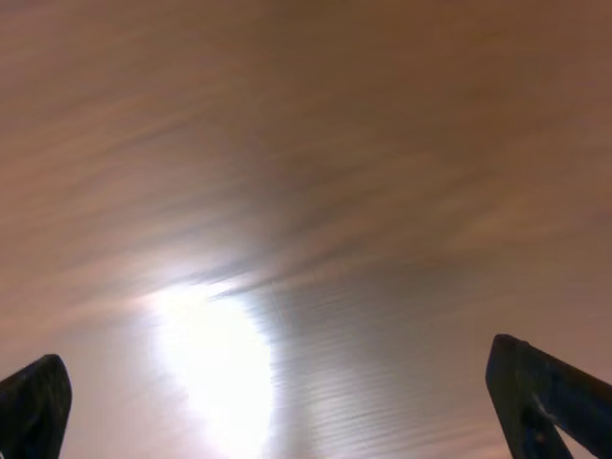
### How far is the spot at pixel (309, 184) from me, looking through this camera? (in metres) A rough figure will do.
The depth is 0.25 m.

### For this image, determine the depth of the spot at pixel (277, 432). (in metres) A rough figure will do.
Approximately 0.30 m.

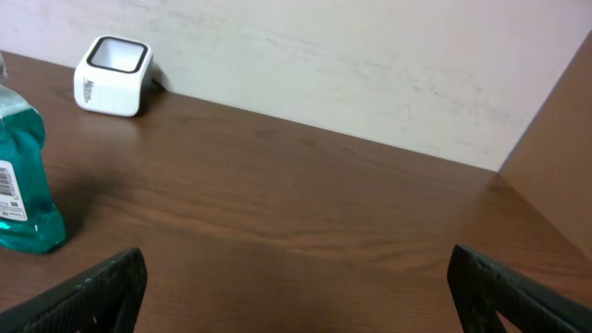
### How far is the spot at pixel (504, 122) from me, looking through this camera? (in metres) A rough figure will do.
The depth is 0.62 m.

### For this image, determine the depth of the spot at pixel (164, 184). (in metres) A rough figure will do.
Approximately 0.36 m.

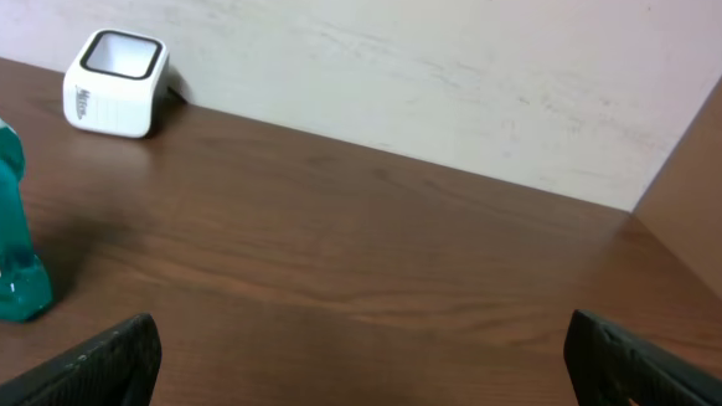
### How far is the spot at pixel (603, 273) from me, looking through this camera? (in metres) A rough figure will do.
The depth is 0.49 m.

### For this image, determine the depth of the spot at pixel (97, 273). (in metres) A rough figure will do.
Approximately 0.29 m.

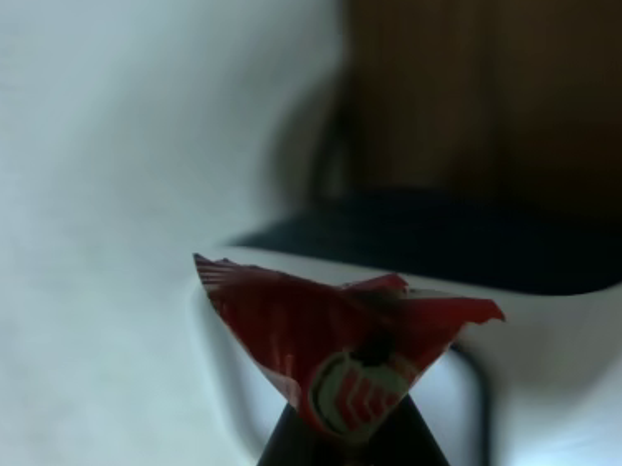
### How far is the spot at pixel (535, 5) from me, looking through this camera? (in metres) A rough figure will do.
The depth is 0.14 m.

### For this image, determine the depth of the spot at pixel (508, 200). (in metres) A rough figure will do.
Approximately 0.17 m.

